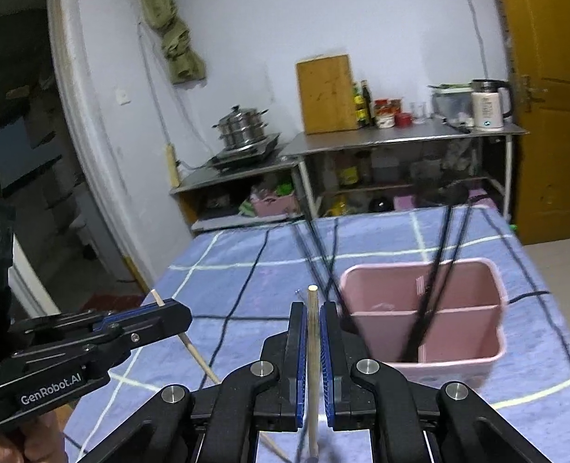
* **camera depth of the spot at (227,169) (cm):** 142.4
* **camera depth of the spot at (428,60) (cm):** 123.7
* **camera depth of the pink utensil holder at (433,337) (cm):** 22.7
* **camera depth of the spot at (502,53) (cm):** 105.1
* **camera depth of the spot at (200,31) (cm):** 143.0
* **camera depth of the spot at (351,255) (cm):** 51.8
